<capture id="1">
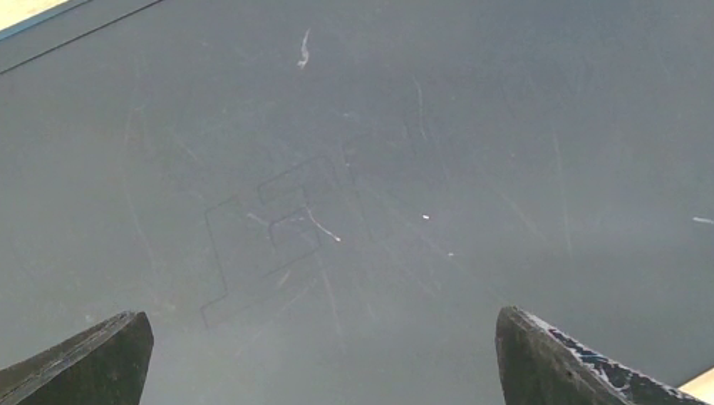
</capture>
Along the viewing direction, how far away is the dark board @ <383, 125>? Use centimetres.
Roughly 28.8 centimetres

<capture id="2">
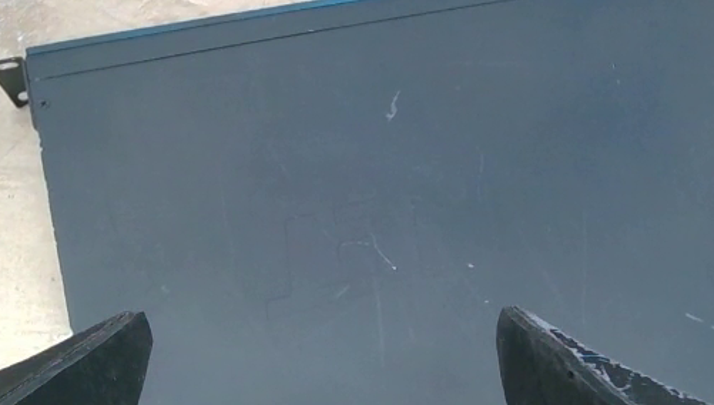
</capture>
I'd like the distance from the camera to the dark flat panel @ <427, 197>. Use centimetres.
Roughly 33.3 centimetres

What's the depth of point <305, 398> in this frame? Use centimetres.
Roughly 29.2 centimetres

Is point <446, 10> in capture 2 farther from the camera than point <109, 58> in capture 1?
Yes

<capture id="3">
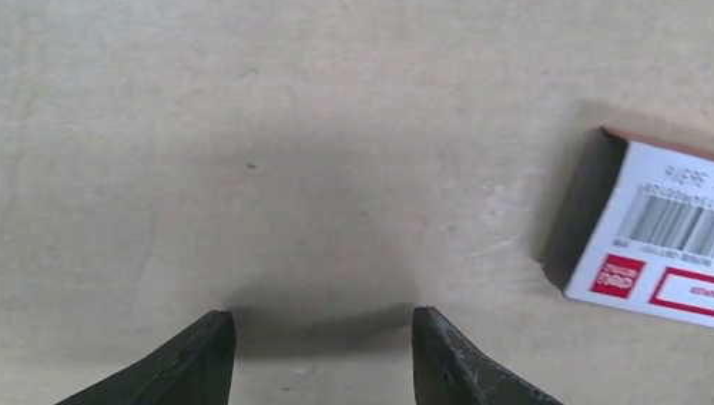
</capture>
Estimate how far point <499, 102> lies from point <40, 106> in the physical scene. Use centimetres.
Roughly 10.0 centimetres

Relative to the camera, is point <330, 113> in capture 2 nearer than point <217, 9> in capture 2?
Yes

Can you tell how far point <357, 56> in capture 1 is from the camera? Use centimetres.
Roughly 29.4 centimetres

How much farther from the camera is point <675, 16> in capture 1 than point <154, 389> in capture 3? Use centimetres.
21.1 centimetres

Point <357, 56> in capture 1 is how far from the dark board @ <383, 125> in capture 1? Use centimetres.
Roughly 3.7 centimetres

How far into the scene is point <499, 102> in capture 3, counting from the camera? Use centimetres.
Roughly 13.8 centimetres

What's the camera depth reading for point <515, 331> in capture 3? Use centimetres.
Roughly 15.9 centimetres

